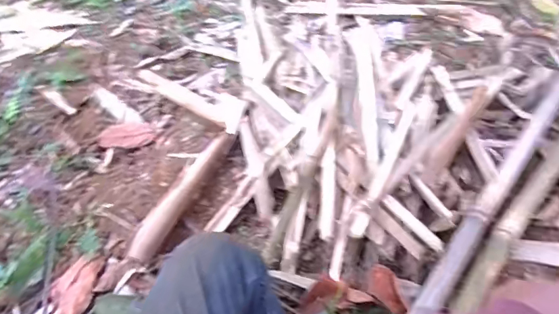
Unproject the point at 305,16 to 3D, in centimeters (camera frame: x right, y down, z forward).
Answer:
(6.2, -34.0, 105.3)

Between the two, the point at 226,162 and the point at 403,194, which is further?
the point at 226,162

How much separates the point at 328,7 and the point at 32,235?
2.396 ft

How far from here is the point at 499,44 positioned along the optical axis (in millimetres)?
956

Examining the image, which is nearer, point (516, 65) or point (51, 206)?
point (51, 206)

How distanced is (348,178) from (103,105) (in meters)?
0.513

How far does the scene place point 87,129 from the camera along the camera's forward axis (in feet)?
2.689

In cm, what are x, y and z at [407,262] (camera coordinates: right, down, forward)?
(17.9, 14.6, 63.1)

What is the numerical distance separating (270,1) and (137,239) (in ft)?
2.300

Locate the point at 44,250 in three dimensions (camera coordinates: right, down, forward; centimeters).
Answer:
(-34.3, 13.5, 65.1)

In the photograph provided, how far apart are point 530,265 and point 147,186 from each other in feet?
1.956

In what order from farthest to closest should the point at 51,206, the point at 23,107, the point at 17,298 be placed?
the point at 23,107 → the point at 51,206 → the point at 17,298

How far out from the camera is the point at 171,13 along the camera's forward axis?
1.042 m

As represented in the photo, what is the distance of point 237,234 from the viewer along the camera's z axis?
67.3 centimetres

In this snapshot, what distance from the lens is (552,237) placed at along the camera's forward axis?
2.259 ft

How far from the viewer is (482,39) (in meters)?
0.966

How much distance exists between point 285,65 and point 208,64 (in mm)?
185

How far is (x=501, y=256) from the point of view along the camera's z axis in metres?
0.616

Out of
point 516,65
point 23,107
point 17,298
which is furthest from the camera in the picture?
point 516,65

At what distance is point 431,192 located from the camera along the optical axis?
0.652 meters

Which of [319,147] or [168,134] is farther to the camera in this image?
[168,134]

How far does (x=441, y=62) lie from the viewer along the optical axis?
3.058 ft

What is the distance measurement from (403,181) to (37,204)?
0.569 meters
